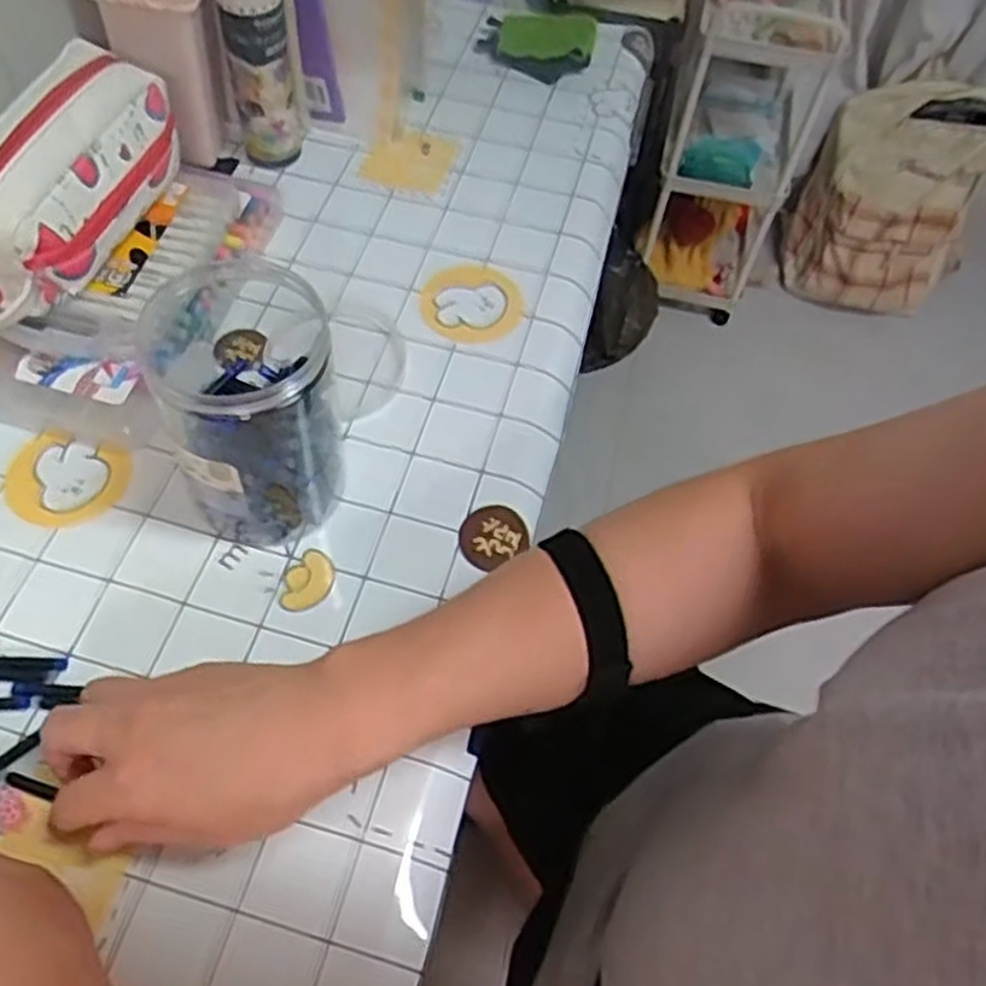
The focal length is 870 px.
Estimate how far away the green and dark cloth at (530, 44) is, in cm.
82.9
